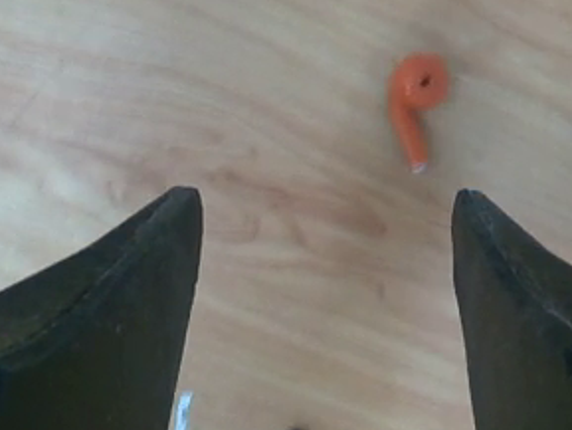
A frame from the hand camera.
i need the depth for the point at (95,48)
Give it in mm. Answer: approx. 224 mm
What's the distance from my viewpoint to the point at (10,395) in mm? Answer: approx. 74 mm
Estimate the true distance between the point at (44,401) and the point at (95,48). Give it in mm. Answer: approx. 160 mm
What is the depth value of the point at (6,294) in mm? Answer: approx. 99 mm
Which of the point at (44,401) and the point at (335,203) is the camera farther from? Answer: the point at (335,203)
The point at (131,254) — depth in mm? Answer: approx. 113 mm
I need the actual distance from the point at (10,395) to the point at (282,393), not the on-screen one. Give it in mm. Answer: approx. 175 mm
The point at (282,393): more than 310 mm from the lens or not? Answer: no
